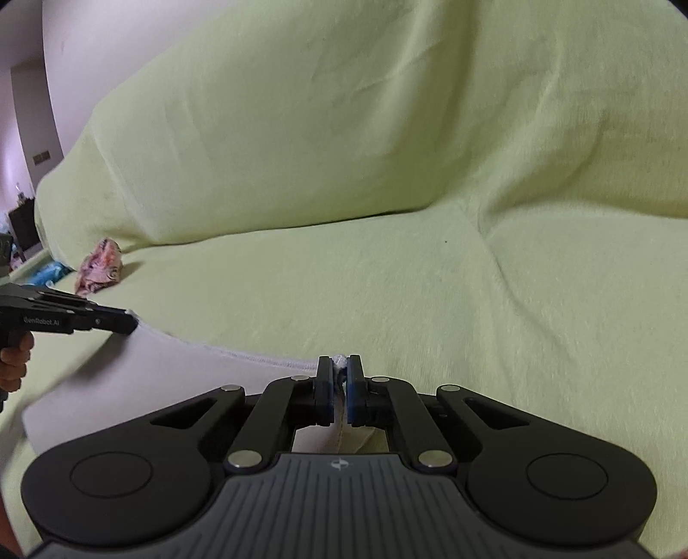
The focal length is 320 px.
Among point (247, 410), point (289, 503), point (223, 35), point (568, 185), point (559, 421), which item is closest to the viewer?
point (289, 503)

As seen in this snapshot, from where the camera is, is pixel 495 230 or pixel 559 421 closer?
pixel 559 421

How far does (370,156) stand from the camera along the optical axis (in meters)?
0.397

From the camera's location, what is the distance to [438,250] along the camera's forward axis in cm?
38.5

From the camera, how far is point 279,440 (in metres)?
0.067

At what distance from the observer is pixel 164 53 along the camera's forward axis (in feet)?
1.372

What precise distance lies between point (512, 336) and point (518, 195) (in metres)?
0.201

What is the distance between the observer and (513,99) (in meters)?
0.285

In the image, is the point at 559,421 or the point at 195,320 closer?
the point at 559,421

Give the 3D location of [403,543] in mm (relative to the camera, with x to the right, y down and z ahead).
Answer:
(9, 36, 35)

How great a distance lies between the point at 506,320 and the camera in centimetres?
25.7

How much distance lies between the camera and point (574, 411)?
0.530 ft

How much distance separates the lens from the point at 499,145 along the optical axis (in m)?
0.332

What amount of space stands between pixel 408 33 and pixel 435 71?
6.0 centimetres

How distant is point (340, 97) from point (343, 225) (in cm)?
19.9

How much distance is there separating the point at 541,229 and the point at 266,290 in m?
0.353

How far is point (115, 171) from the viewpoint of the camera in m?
0.583

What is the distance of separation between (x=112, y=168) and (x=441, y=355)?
79.9 centimetres

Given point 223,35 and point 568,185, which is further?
point 223,35

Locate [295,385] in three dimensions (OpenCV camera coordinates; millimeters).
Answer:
(-15, 29, 98)

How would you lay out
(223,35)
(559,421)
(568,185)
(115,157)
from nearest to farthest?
(559,421), (568,185), (223,35), (115,157)

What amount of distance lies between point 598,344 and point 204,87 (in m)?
0.606

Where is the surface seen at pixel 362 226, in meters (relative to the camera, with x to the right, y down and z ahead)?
(0.030, -0.105, 0.490)
